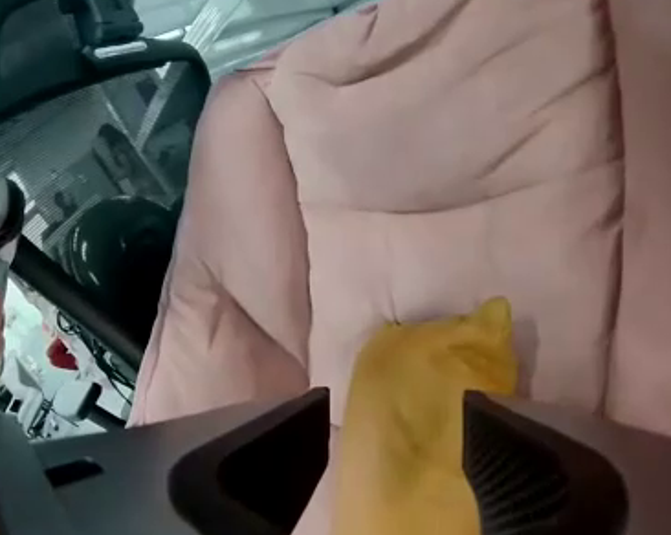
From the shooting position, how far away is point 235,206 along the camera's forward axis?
0.345m

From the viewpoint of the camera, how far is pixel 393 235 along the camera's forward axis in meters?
0.281

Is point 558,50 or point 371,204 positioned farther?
point 371,204

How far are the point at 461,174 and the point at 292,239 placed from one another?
229 millimetres

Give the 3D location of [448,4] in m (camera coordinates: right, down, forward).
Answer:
(0.074, -0.200, 0.147)

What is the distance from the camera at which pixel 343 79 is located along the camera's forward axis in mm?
233

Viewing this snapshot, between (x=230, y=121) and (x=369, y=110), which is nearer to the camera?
(x=369, y=110)

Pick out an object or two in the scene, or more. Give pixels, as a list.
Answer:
- pillow [413, 530]

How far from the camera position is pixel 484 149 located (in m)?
0.179

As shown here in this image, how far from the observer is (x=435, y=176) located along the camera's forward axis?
0.719 ft

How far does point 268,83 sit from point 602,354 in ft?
1.508

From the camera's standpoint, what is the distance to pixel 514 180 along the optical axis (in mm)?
176

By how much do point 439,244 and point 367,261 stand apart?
8.6 cm

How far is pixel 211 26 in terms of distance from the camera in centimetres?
42.9

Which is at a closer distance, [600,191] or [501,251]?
[600,191]

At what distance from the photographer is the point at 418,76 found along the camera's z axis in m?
0.186

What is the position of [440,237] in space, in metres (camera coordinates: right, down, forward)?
(0.098, -0.029, 0.245)

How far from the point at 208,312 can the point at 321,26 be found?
35.8 cm
